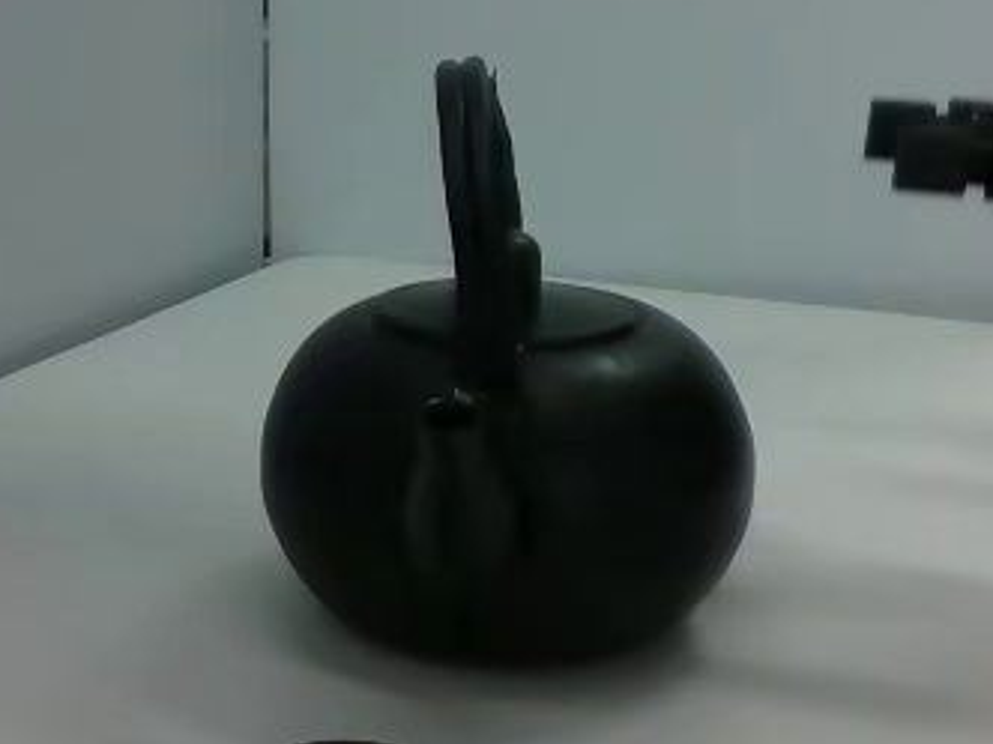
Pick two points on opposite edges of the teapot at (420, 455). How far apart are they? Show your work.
Physical size ≈ 11.4 cm
Edge pixels: (289, 560), (621, 295)
Apparent size = √((621 − 289)² + (560 − 295)²) = 425 px
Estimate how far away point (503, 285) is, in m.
0.447
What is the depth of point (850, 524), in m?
0.574
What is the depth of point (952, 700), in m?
0.454
